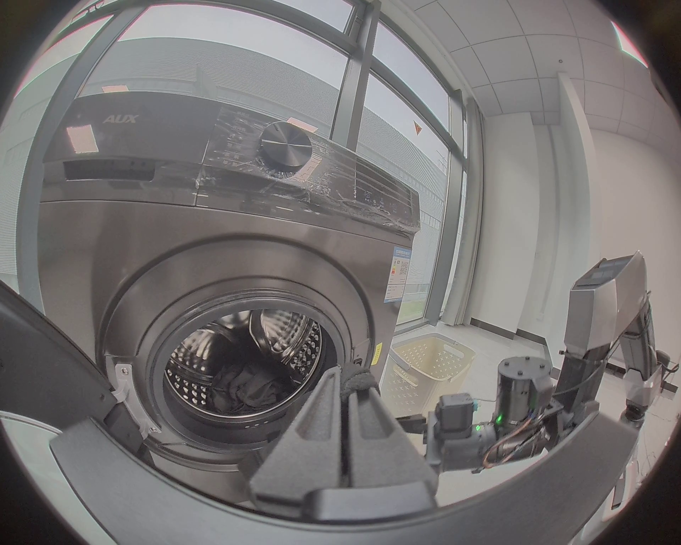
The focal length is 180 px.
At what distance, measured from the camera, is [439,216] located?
1.732m

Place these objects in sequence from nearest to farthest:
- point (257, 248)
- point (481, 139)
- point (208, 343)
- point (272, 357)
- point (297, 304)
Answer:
point (257, 248)
point (297, 304)
point (208, 343)
point (272, 357)
point (481, 139)

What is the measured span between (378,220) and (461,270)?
1986 mm

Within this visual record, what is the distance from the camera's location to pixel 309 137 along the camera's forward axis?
20.0cm

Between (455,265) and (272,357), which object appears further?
(455,265)

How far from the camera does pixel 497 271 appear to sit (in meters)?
1.727

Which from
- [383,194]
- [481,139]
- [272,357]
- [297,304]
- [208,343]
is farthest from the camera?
[481,139]

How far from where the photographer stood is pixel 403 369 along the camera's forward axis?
568 mm

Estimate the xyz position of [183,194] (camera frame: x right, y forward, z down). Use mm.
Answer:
(-148, 134, -73)

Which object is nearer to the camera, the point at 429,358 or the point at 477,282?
the point at 429,358

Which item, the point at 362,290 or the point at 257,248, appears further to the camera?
the point at 362,290

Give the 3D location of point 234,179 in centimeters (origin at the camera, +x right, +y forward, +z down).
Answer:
(-10.4, 15.6, -9.2)

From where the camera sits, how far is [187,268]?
15.8 cm

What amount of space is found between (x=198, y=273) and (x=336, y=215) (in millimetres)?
179

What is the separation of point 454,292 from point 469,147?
1.792 metres

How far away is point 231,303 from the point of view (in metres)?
0.189

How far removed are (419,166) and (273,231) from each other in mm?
1640

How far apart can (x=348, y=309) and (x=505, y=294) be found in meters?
2.323

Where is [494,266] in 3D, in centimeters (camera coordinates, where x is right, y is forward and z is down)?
(179.0, 174.5, -6.3)

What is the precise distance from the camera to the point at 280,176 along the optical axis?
181 mm

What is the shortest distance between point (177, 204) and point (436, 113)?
91.38 inches

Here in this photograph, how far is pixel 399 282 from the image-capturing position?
14.32 inches

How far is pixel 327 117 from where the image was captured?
33.66 inches
